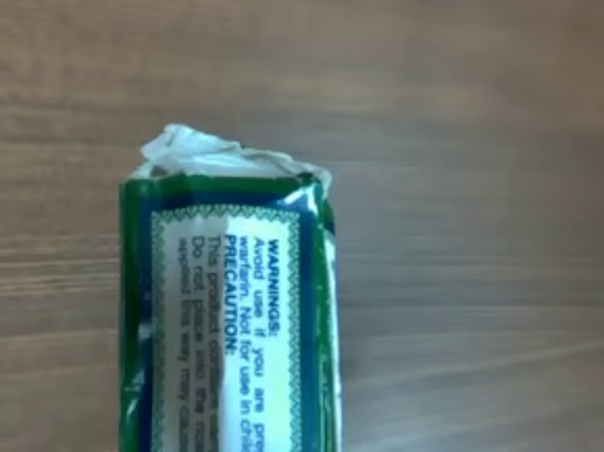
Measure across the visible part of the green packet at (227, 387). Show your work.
Physical span ≈ 2.5 cm
Endpoints: (121, 387), (338, 387)
Apparent span = 338 - 121 = 217 px
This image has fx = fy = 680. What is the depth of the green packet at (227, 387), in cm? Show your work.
Distance from the camera = focal length * physical span / apparent span = 680 * 2.5 / 217 = 7.8 cm
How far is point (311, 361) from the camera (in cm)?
7.8
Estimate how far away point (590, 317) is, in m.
0.38
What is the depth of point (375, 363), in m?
0.31
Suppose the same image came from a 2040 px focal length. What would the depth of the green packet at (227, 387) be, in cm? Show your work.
Distance from the camera = focal length * physical span / apparent span = 2040 * 2.5 / 217 = 23.5 cm
